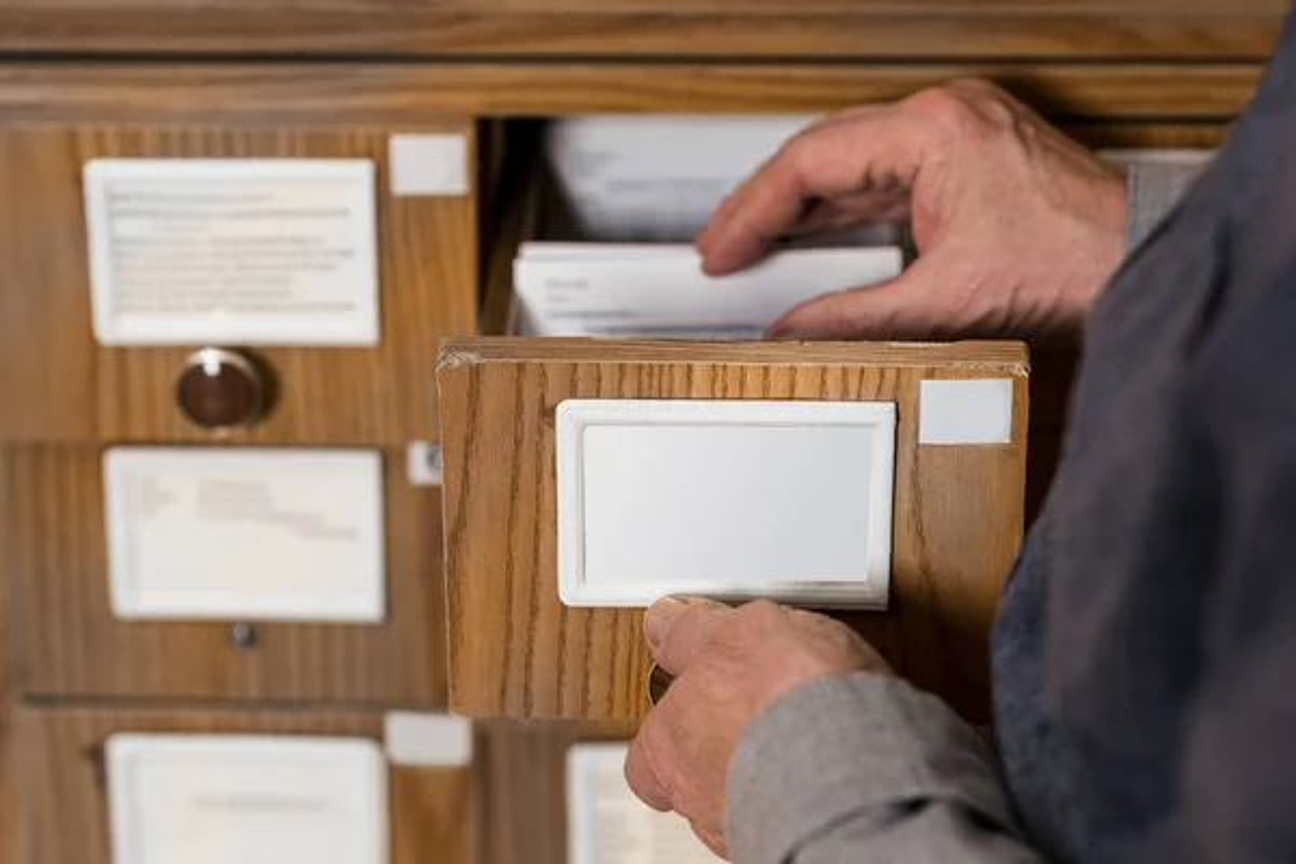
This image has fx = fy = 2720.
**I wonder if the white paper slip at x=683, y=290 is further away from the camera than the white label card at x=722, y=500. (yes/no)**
Yes

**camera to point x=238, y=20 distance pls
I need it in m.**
0.914 m or so.

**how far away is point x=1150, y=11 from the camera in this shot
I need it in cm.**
Estimated at 92.0 cm.

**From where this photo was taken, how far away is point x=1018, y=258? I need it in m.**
It's about 0.927 m away.

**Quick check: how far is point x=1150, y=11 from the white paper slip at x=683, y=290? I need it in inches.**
Estimated: 7.3 in.

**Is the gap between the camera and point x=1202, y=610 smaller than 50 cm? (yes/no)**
No

